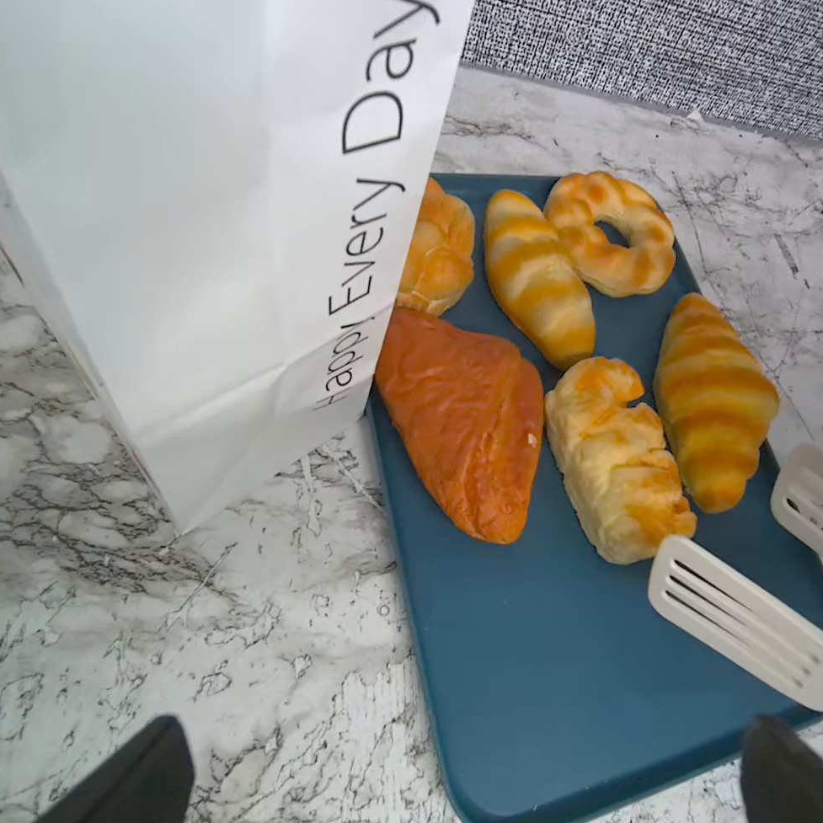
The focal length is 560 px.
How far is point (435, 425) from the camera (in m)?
0.295
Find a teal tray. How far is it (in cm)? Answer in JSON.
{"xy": [585, 705], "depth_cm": 29.7}
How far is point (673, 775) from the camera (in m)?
0.289
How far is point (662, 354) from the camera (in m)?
0.388
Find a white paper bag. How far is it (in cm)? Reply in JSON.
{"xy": [180, 81], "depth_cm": 10.4}
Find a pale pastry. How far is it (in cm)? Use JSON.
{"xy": [607, 442], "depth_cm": 31.0}
